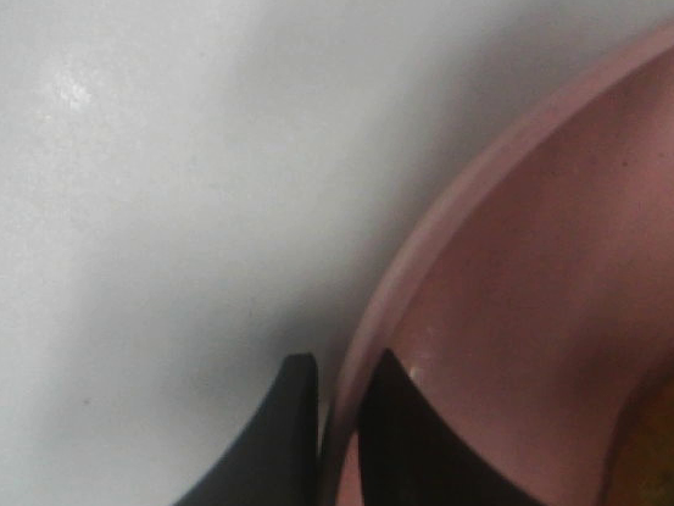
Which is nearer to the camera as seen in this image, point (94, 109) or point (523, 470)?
point (94, 109)

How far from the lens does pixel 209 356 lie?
128 millimetres

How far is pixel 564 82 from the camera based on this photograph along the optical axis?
0.394 feet

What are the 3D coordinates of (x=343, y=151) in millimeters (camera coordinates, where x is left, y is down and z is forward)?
(-1, -20, 119)

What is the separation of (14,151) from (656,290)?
13.3 centimetres

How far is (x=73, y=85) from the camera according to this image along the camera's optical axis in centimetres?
11.0

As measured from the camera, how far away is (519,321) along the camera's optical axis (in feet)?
0.43

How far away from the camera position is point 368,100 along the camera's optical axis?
4.60 inches

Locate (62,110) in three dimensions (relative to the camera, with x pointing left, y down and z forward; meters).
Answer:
(0.050, -0.026, 0.111)

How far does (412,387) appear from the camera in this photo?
10.1 centimetres

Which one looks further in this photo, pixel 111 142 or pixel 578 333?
pixel 578 333

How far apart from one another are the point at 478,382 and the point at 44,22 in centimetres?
11.1

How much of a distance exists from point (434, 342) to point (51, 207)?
81mm

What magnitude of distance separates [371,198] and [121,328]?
5.7cm

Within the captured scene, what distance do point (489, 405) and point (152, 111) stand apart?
0.09m

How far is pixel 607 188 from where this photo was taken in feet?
0.41

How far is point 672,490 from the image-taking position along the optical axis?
130mm

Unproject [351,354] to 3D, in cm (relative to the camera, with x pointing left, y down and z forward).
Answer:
(-0.3, 2.1, 12.9)

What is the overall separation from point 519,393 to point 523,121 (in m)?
0.06

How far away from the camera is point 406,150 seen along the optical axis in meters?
0.12
